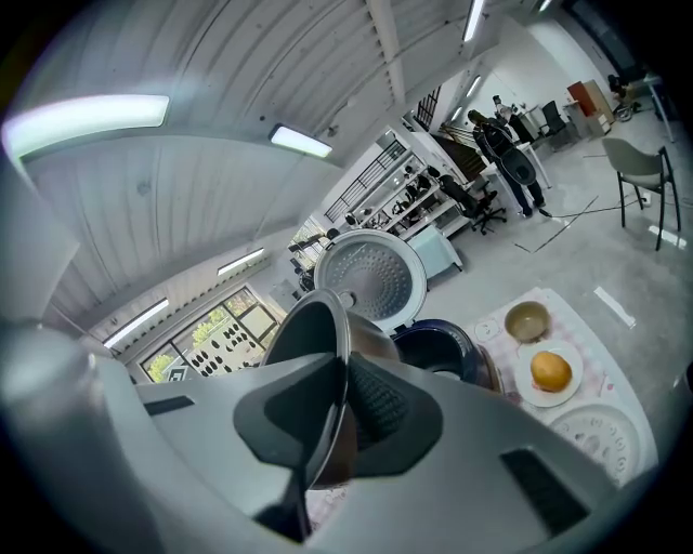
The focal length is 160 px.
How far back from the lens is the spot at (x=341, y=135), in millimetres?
about 2233 mm
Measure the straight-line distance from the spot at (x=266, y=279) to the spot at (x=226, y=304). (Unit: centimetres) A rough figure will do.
about 131 cm
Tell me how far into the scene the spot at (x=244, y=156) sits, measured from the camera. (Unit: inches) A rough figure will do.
about 53 in
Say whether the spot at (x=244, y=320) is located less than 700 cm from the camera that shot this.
yes
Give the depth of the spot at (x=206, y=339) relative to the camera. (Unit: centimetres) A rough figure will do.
about 305 cm
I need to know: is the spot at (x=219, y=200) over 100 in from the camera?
no
